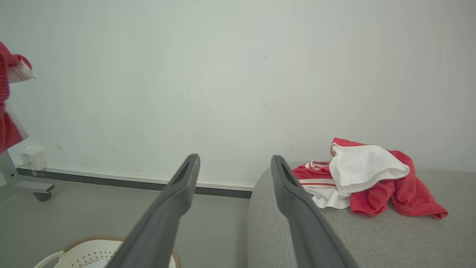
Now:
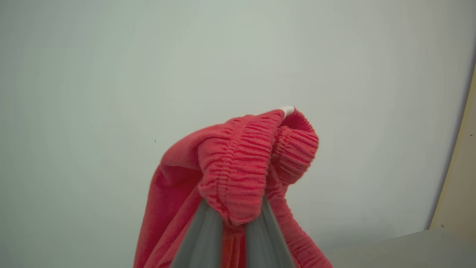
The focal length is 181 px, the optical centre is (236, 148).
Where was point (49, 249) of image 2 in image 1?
[164, 145]
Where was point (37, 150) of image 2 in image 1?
[157, 63]
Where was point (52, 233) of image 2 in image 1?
[167, 132]
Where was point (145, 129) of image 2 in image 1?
[241, 42]
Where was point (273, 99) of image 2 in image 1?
[365, 9]
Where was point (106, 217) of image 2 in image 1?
[207, 121]
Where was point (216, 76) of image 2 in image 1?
out of view
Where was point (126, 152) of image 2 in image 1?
[224, 64]
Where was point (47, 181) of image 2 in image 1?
[164, 89]
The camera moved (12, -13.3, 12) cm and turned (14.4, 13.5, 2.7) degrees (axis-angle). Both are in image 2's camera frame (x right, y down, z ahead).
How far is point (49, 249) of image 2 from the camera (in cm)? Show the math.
Match in image 1: (164, 145)
Lens distortion: too large to triangulate
Depth by eye ≈ 53.2 cm
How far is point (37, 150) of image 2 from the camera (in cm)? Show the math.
Match in image 1: (157, 63)
Lens distortion: too large to triangulate
Depth by eye ≈ 47.9 cm
